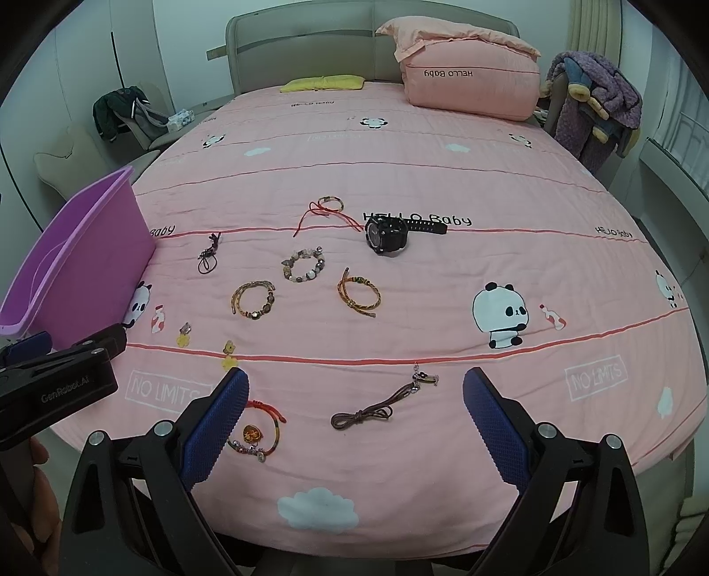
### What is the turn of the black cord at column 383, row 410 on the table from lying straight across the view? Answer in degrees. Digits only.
22

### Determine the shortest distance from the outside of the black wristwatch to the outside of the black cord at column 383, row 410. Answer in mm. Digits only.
199

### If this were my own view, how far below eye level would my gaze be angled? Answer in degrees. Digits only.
52

